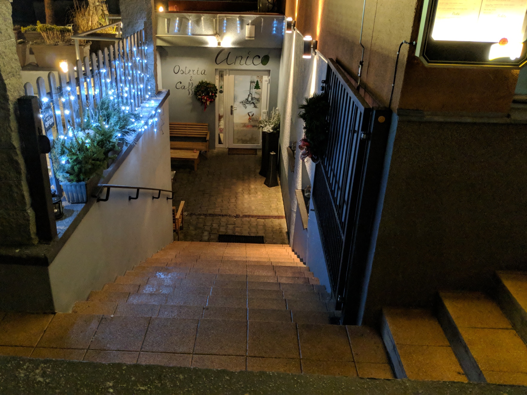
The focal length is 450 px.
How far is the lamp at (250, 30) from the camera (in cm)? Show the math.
Endpoints: (249, 22), (248, 39)
Physical span: about 39.2 cm
Span in pixels = sqrt((249 - 248)^2 + (39 - 22)^2) = 17 px
Distance from the camera = focal length * physical span / span in pixels = 450 * 39.2 / 17 = 1037.6 cm
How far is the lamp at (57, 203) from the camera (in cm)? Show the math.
Endpoints: (54, 190), (58, 219)
Physical span: about 19.9 cm
Span in pixels = sqrt((58 - 54)^2 + (219 - 190)^2) = 29 px
Distance from the camera = focal length * physical span / span in pixels = 450 * 19.9 / 29 = 308.8 cm
